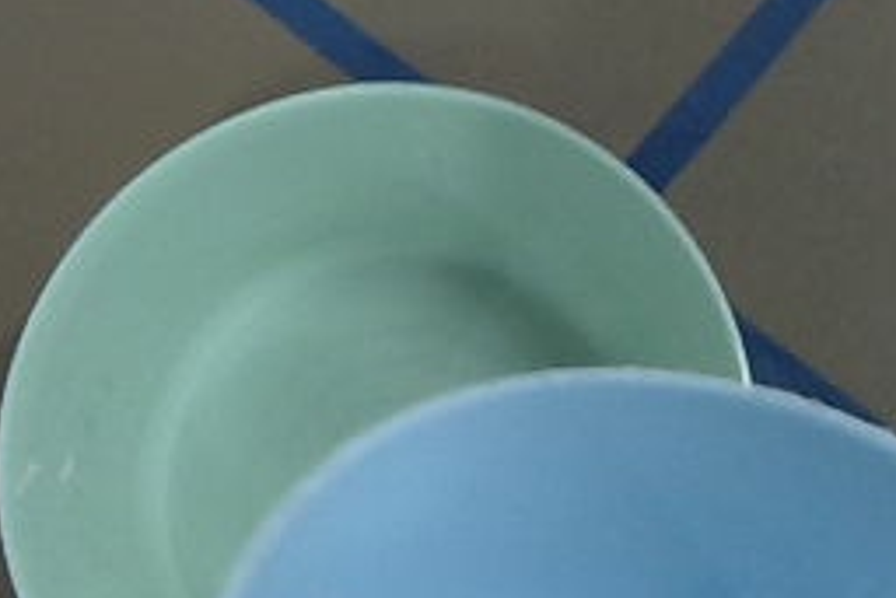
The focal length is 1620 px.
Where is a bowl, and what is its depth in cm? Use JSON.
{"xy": [320, 379], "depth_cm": 30.1}
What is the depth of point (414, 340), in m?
0.302
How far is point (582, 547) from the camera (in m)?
0.158
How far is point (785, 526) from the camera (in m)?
0.156
